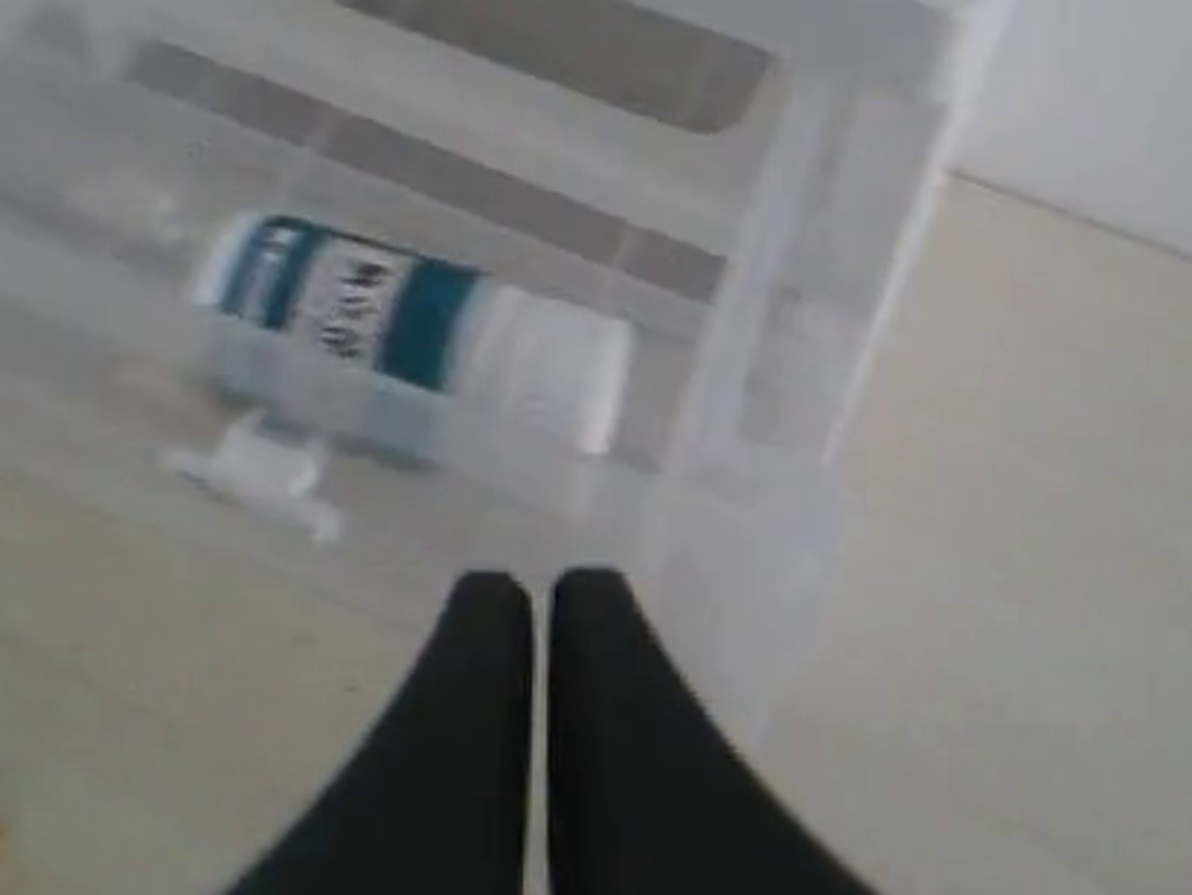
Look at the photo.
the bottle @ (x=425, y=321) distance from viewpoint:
233mm
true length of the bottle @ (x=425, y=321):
75mm
